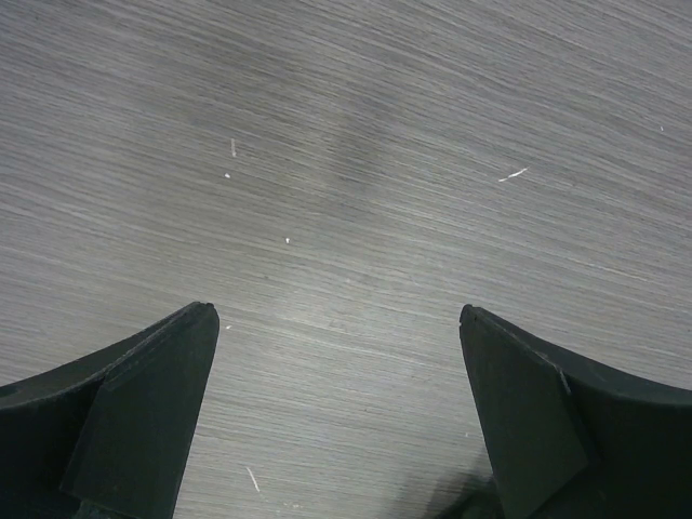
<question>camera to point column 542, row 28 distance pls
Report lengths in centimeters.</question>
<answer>26.9</answer>
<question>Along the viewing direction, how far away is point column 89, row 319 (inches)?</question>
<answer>10.9</answer>
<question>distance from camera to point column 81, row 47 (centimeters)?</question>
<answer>24.0</answer>
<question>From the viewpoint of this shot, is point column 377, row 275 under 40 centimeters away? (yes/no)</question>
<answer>Yes.</answer>
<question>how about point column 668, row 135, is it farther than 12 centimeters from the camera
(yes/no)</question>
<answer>Yes.</answer>
